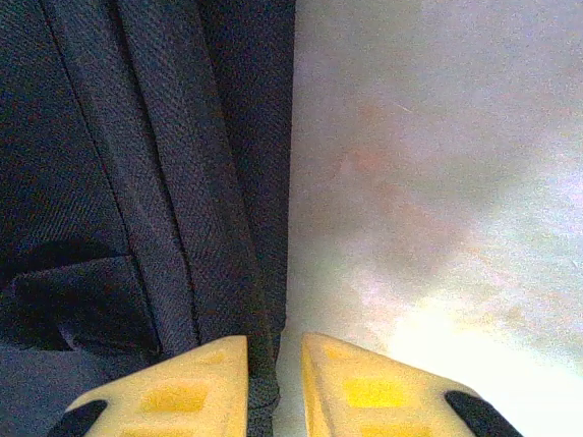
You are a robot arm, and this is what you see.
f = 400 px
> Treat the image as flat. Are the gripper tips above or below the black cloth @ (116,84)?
below
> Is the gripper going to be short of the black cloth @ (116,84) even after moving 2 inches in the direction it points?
no
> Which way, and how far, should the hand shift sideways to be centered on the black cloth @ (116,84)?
left by 3.8 centimetres
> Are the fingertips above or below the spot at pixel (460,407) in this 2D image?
above
